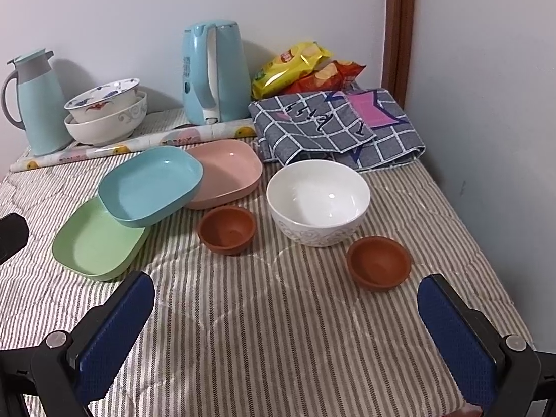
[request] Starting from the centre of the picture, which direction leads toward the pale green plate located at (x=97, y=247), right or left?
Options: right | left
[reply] left
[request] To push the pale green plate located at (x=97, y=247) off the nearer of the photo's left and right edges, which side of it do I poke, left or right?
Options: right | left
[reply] right
